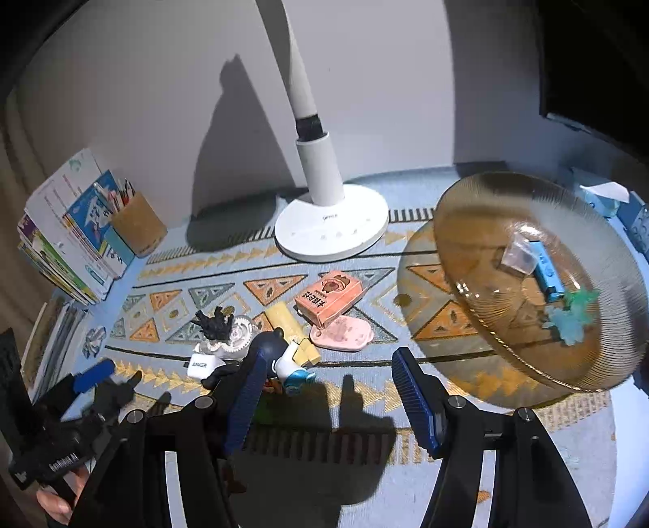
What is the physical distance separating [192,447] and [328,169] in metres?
0.318

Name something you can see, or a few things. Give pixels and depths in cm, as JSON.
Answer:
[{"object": "white charger", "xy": [201, 364], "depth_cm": 21.3}, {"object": "wooden pen cup", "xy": [138, 223], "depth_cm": 39.3}, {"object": "orange box", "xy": [327, 297], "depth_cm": 23.0}, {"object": "pink holder", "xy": [342, 332], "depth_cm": 22.1}, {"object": "dark round-headed toy", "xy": [269, 345], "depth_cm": 20.2}, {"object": "yellow block", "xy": [290, 325], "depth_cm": 23.7}]

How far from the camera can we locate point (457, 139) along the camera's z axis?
0.296 meters

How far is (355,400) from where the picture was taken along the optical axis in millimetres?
192

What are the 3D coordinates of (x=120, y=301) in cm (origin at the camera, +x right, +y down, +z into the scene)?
(-40.1, 2.6, 36.3)

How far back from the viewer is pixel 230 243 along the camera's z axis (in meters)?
0.369

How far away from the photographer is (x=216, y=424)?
2.51 inches

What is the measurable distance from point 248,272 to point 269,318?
9.3cm

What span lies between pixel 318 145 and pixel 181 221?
36.8 centimetres

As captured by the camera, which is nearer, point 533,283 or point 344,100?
point 533,283

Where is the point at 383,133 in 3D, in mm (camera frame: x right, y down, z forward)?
(83, -229, 312)

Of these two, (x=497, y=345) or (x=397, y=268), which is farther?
(x=397, y=268)

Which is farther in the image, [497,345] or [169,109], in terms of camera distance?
[169,109]

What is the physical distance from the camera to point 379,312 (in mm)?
239

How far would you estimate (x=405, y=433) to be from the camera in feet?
0.541

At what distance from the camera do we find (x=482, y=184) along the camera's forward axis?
0.762 feet

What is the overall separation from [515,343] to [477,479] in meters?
0.198

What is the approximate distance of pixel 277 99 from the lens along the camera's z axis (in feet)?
0.922
